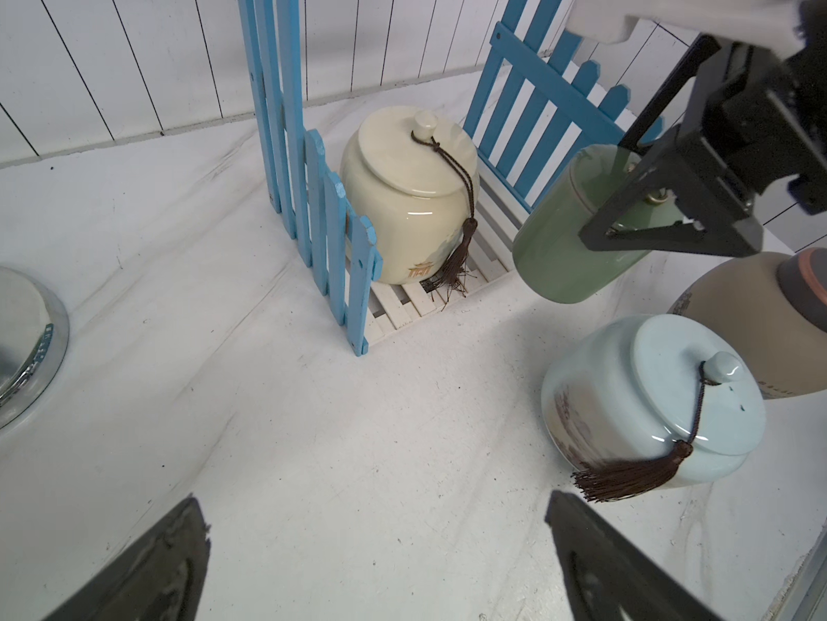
Operator: What's the pale-blue canister at pixel (646, 393)'s width (cm)?
Robot: Roughly 9.6cm.
Operator: Find the real distance, not the image one, between the green canister at pixel (555, 253) and the tan canister at pixel (759, 322). In cm, please.
Robot: About 19.4cm apart.
Operator: Tell me the distance from the camera to the cream canister at pixel (406, 205). In cm, please.
Robot: The camera is 26.4cm from the cream canister at pixel (406, 205).
